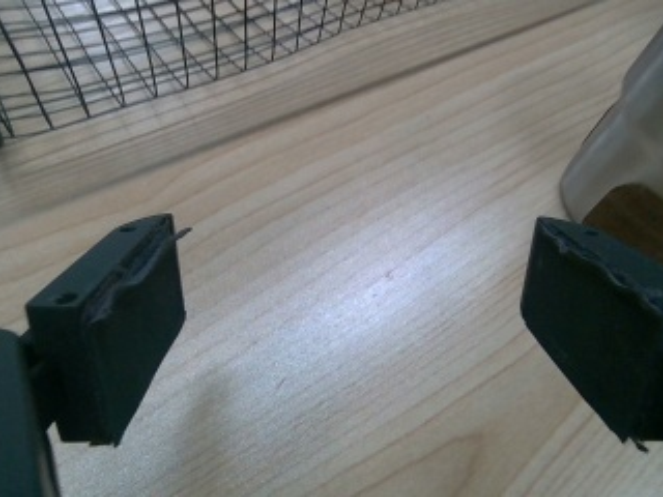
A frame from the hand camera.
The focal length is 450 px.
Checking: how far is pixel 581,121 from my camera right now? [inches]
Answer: I'd say 8.2in.
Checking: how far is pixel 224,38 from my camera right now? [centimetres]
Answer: Somewhere near 21.4cm.
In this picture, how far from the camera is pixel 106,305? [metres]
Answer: The depth is 0.071m.
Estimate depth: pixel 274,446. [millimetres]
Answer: It's about 121mm away.
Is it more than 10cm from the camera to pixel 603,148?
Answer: Yes.
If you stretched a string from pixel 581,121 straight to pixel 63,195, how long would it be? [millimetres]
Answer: My estimate is 221mm.
